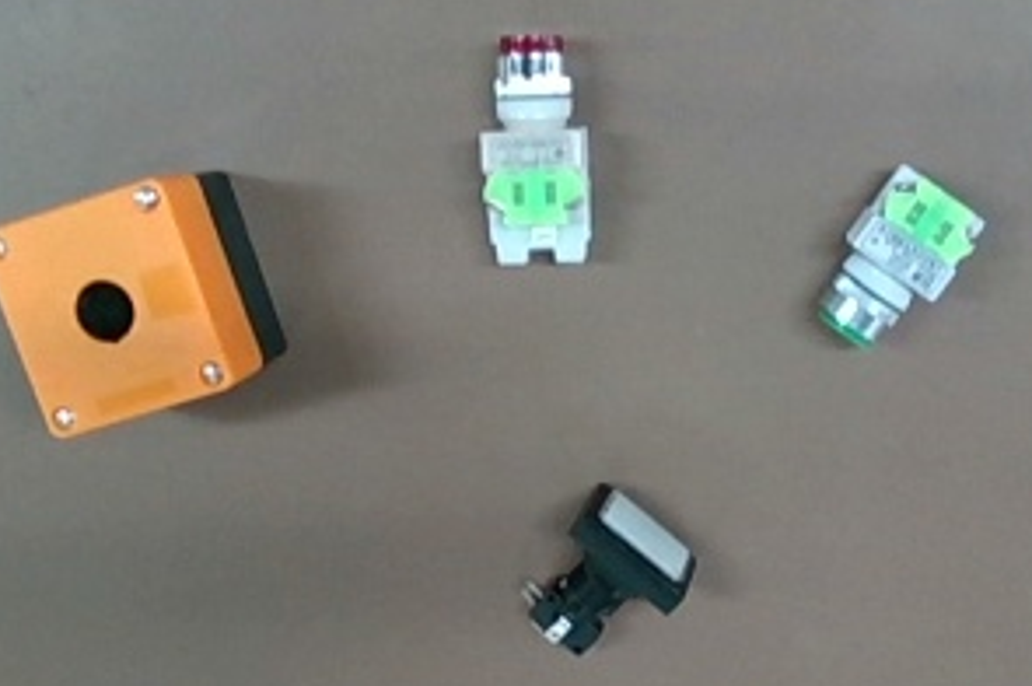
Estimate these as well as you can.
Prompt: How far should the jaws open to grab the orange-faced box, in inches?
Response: 4

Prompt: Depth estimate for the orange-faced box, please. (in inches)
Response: 18

